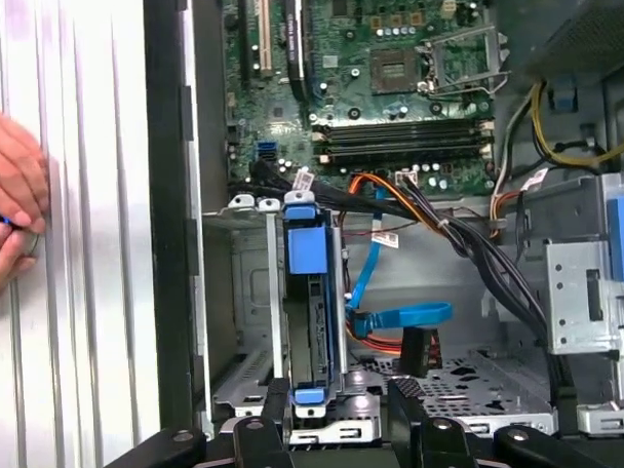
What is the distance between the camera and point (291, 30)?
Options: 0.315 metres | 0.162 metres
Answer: 0.315 metres
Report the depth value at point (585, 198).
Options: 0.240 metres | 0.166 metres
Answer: 0.240 metres
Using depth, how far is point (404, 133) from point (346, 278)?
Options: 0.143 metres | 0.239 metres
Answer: 0.143 metres
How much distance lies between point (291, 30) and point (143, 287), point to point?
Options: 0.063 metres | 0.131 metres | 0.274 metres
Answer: 0.274 metres
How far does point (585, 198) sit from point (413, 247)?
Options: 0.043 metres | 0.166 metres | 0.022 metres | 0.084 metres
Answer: 0.166 metres
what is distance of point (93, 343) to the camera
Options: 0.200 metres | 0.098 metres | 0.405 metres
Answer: 0.405 metres
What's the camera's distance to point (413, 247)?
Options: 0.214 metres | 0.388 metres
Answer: 0.388 metres
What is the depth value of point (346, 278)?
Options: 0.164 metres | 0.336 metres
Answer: 0.336 metres
